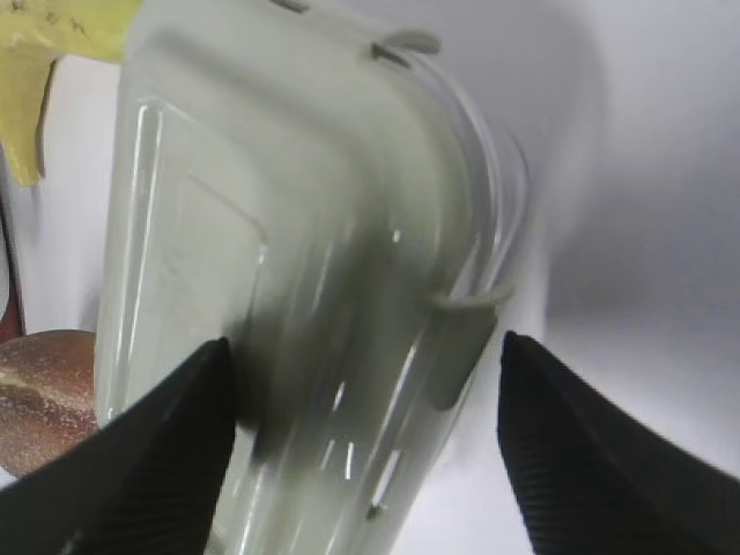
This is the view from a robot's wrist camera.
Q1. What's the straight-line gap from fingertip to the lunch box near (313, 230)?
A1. From the end effector fingertips to the lunch box near (313, 230) it is 3.9 centimeters.

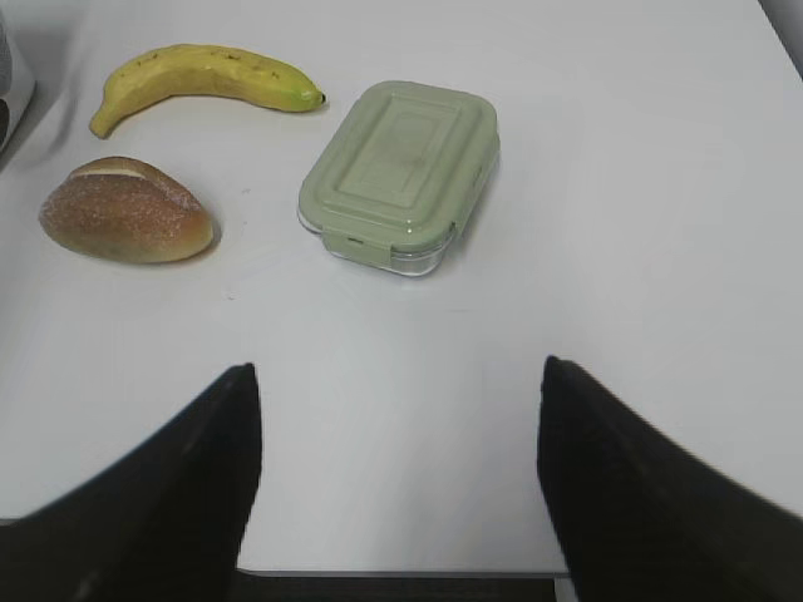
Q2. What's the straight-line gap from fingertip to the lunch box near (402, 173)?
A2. From the end effector fingertips to the lunch box near (402, 173) it is 27.9 centimeters.

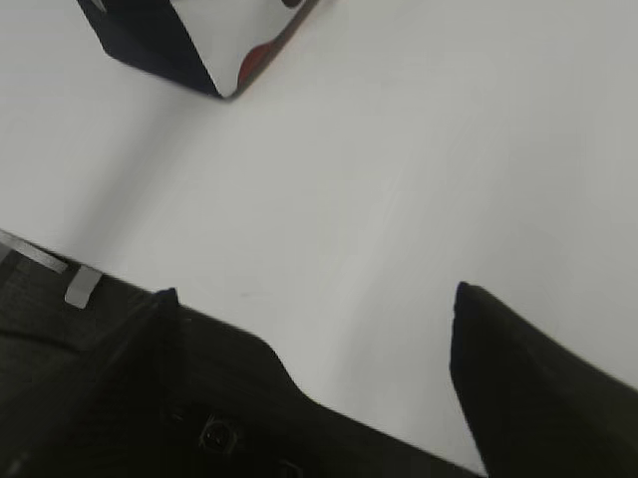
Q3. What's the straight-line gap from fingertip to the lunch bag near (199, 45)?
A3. From the end effector fingertips to the lunch bag near (199, 45) it is 31.7 centimeters.

